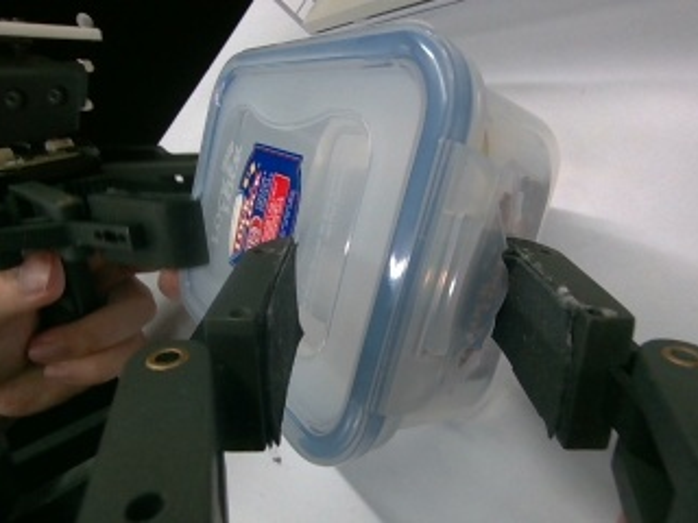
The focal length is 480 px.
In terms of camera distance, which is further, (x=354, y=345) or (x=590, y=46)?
(x=590, y=46)

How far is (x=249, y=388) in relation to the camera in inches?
2.79

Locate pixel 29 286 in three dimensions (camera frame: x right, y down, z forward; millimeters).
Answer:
(-121, 10, 185)

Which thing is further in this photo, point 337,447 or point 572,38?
point 572,38

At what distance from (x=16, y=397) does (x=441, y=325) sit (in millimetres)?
220

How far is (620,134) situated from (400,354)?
0.095 meters

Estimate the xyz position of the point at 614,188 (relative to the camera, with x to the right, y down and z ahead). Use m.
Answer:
(0.071, -0.020, 0.123)

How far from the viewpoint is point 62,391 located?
0.230 meters

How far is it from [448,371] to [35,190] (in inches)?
6.52

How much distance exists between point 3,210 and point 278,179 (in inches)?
4.77

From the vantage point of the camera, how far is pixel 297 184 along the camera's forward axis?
11.3 cm

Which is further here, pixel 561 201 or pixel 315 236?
pixel 561 201

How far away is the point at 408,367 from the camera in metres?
0.088

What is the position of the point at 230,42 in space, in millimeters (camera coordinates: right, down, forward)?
(-120, -223, 486)

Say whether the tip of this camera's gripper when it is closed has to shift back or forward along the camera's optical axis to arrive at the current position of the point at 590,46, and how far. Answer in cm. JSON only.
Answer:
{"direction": "forward", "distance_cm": 3.9}

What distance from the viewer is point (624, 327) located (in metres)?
0.068

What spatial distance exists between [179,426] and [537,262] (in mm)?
66

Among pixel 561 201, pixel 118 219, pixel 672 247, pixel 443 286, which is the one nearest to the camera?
pixel 443 286

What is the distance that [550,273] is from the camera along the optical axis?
0.270ft

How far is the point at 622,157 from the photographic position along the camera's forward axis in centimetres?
12.5

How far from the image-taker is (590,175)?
5.11 inches

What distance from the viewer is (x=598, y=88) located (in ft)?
0.462

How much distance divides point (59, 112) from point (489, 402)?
0.731ft

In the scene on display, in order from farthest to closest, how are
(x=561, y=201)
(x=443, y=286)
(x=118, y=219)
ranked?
(x=118, y=219) → (x=561, y=201) → (x=443, y=286)

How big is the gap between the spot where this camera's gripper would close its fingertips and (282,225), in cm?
3.5

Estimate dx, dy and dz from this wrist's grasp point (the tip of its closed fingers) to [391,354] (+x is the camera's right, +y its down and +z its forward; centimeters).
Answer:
(-0.7, 1.0, -2.7)

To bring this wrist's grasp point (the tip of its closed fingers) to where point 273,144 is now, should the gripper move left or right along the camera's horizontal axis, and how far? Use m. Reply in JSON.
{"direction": "left", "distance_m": 0.034}
